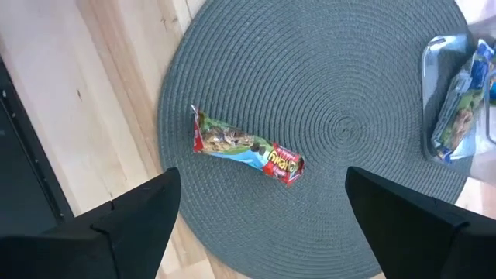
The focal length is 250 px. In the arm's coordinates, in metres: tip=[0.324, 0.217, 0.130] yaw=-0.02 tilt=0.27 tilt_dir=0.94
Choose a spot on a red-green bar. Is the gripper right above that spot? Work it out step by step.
Red-green bar: pixel (246, 146)
Spot straight below the gripper: (239, 143)
Gap right in the image ≈ 0.006 m
Gap up in the image ≈ -0.003 m
Image right, in the arm's axes = (cos(yaw), sin(yaw)) = (cos(-0.02), sin(-0.02)) = (1.000, -0.020)
Image up, in the arm's axes = (-sin(yaw), cos(yaw)) = (0.020, 1.000)
Move = gap right × image right + gap up × image up = 0.006 × (1.000, -0.020) + (-0.003) × (0.020, 1.000) = (0.006, -0.003) m
Target = tip + move = (0.324, 0.217) + (0.006, -0.003) = (0.330, 0.214) m
Length of the move = √(0.006² + (-0.003)²) = 0.007 m
Lined up (within 0.02 m)? 0.007 < 0.02, so yes
